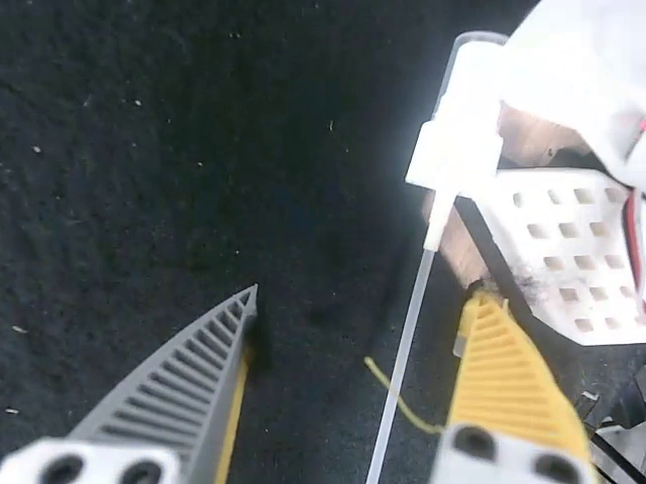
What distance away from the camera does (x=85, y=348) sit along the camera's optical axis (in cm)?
15.0

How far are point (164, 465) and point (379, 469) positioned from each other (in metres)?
0.11

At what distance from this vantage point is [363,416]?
15.6 cm

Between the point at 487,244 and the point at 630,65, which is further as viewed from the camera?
the point at 487,244

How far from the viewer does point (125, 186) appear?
0.470ft

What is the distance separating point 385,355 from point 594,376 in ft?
0.23

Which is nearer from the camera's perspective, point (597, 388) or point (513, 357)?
point (513, 357)

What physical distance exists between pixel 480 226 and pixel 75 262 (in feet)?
0.42

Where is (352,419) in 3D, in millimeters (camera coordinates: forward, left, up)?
(156, -14, -63)

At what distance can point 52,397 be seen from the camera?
0.15 m

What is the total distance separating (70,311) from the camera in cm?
14.9

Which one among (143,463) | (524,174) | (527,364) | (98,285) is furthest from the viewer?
(98,285)

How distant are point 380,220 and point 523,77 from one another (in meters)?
0.06

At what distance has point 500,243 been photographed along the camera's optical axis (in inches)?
5.41

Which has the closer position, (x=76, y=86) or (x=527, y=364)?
(x=527, y=364)

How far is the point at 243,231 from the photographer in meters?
0.15

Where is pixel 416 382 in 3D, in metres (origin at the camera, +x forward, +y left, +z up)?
(0.155, -0.036, -0.050)

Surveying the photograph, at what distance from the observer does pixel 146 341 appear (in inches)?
5.92

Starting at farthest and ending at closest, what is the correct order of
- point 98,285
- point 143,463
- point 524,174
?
point 98,285, point 524,174, point 143,463

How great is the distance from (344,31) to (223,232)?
0.236 ft

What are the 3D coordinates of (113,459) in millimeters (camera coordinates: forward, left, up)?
(71, 31, -35)

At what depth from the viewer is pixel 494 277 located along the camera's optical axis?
0.15 m

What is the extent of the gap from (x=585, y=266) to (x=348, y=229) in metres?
0.07
